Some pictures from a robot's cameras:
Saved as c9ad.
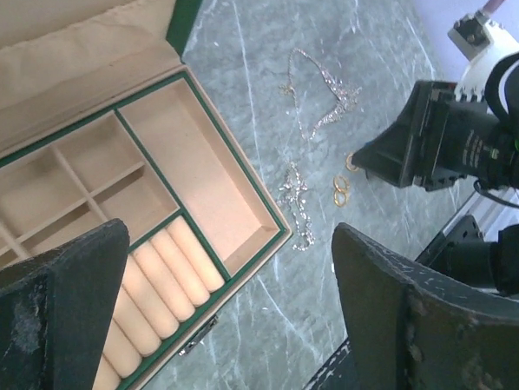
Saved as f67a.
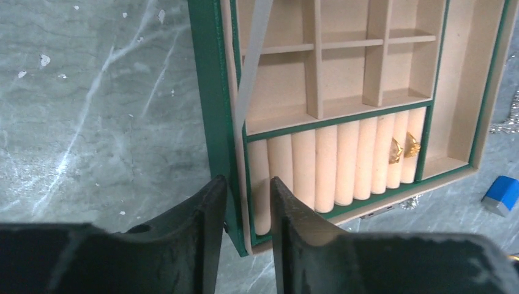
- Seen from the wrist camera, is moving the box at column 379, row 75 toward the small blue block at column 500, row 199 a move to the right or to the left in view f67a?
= right
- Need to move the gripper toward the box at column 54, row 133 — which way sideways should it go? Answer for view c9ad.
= left
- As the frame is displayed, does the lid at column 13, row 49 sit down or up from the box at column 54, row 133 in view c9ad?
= up
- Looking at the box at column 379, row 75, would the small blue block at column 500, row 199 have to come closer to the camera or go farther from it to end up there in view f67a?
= closer
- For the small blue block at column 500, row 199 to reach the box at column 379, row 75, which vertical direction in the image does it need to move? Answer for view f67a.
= up
